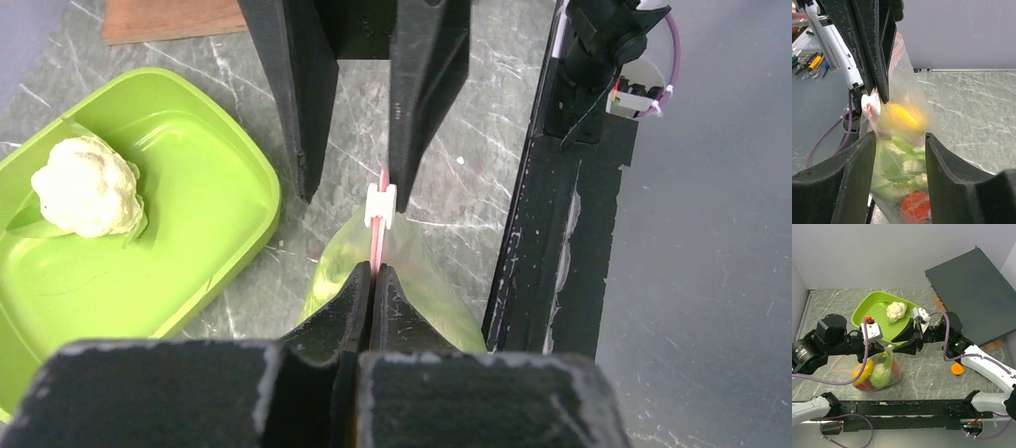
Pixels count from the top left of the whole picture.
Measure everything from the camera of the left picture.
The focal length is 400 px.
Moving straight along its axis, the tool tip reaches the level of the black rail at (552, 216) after 23.7 cm.
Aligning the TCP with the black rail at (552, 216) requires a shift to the right.
